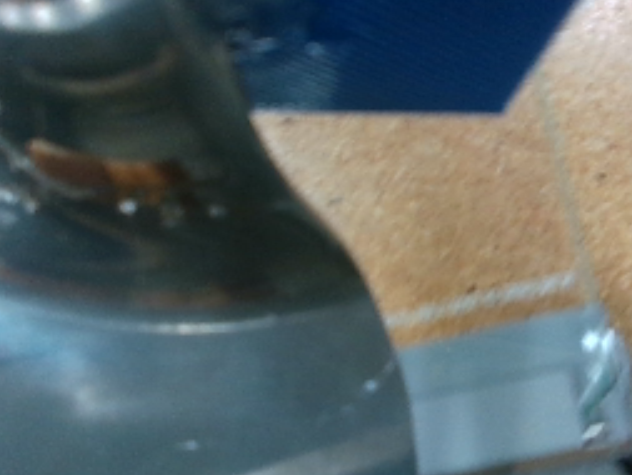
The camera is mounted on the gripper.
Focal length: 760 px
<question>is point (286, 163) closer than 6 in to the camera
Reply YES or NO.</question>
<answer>NO.</answer>
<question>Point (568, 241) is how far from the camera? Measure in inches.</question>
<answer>About 7.9 in.</answer>
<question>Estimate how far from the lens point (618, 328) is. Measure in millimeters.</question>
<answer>About 203 mm.</answer>
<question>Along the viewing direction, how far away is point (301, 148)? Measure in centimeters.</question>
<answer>About 20.7 cm.</answer>
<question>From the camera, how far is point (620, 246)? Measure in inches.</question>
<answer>About 7.9 in.</answer>
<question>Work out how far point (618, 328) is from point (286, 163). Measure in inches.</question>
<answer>About 3.9 in.</answer>
